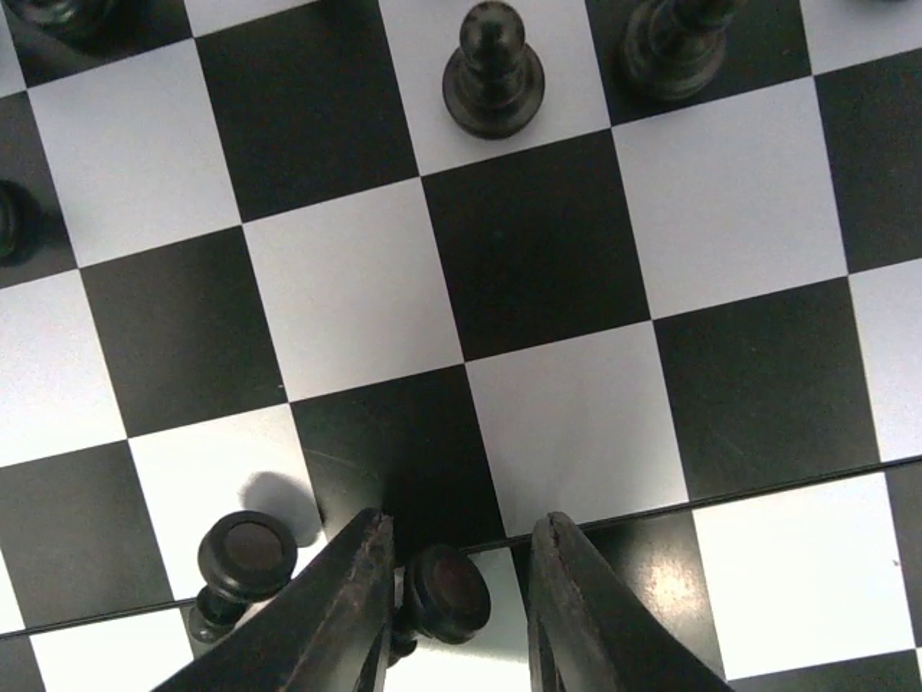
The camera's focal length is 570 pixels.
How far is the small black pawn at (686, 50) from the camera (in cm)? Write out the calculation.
Physical size ≈ 1.5 cm
Opposite edges: (621, 50), (725, 50)
Apparent size = 725 - 621 = 104 px
Distance = focal length × physical size / apparent size = 570 × 1.5 / 104 = 8.2 cm
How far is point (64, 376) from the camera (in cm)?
10.1
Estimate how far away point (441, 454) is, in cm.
9.7
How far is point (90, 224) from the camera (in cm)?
9.8
